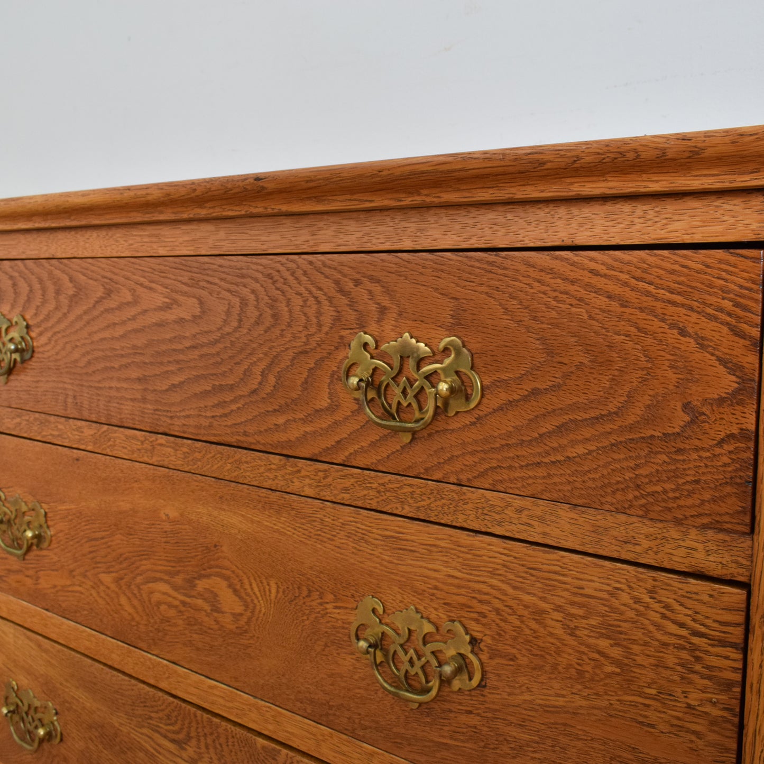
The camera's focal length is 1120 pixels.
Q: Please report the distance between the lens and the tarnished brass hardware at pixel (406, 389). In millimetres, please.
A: 707 mm
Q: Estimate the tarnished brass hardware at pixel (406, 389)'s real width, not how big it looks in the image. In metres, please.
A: 0.088 m
